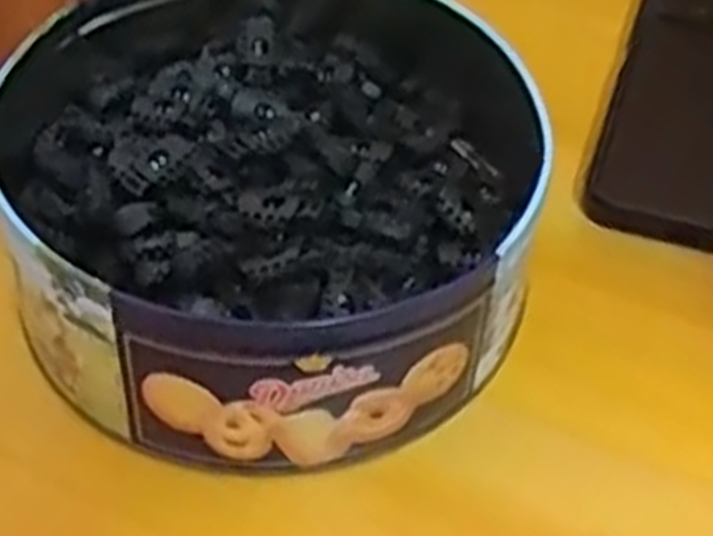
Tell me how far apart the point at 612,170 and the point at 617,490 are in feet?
0.44

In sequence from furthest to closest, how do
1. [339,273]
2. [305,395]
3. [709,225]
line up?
1. [709,225]
2. [339,273]
3. [305,395]

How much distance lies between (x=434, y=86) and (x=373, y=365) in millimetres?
174

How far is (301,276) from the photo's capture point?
1.288 feet

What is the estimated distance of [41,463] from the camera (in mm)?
415

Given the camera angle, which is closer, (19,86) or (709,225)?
(19,86)

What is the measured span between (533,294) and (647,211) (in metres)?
0.06

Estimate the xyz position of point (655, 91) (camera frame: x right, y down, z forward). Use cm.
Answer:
(12.2, -7.3, 49.2)

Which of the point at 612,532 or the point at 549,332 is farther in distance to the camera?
the point at 549,332

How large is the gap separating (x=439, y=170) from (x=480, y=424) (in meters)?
0.10

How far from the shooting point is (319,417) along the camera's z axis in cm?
36.9

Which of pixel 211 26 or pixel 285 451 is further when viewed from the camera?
pixel 211 26

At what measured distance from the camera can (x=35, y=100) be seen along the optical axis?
428 millimetres

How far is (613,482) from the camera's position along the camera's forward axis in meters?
0.40

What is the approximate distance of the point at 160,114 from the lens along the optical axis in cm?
43.4

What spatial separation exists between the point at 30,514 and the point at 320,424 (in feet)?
0.36

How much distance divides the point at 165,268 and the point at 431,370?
0.09 m

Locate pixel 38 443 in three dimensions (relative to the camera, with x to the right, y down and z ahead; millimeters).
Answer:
(-114, 63, 420)

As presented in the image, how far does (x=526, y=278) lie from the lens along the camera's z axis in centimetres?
44.0

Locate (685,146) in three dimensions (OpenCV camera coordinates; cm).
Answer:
(12.9, -4.8, 47.5)

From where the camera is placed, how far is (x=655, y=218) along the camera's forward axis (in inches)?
18.10

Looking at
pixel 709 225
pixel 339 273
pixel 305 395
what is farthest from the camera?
pixel 709 225

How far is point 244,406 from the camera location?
362mm
